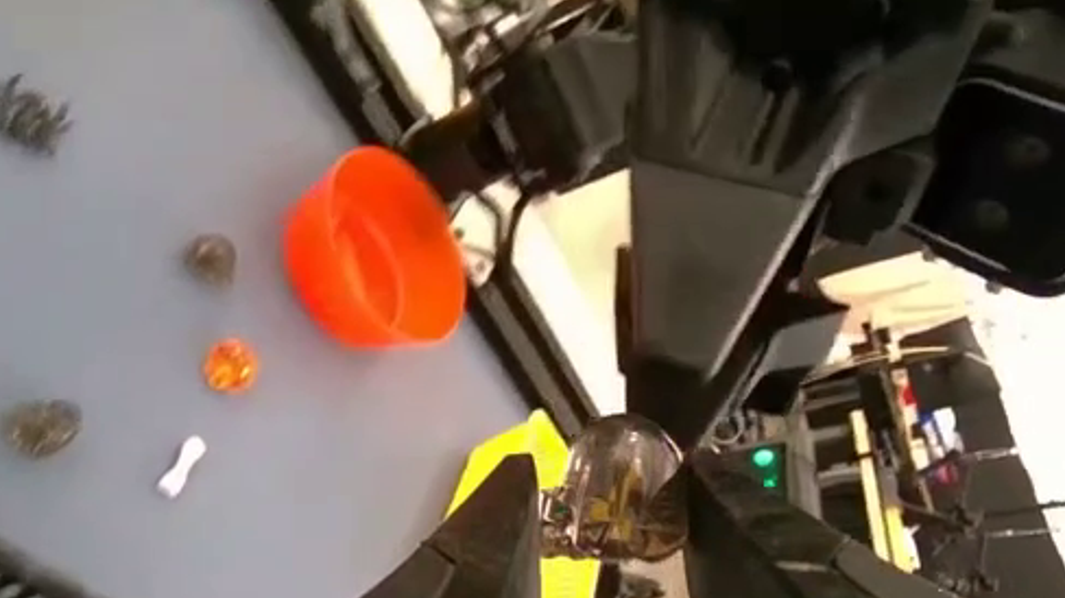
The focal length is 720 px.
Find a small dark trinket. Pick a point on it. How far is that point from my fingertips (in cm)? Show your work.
Where the fingertips would meet: pixel (600, 495), depth ≈ 10.9 cm
Small dark trinket: pixel (40, 424), depth ≈ 25.9 cm
Ahead = object depth - fingertip depth = 25.9 - 10.9 = 15.0 cm
Right of the fingertips ≈ -19.0 cm
Down from the fingertips ≈ 0.0 cm
Straight-line distance = sqrt(ahead^2 + right^2 + down^2) = sqrt(15.0^2 + (-19.0)^2 + 0.0^2) = 24.2 cm
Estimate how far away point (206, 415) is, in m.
0.32
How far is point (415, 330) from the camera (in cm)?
42.2
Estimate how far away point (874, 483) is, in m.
3.31
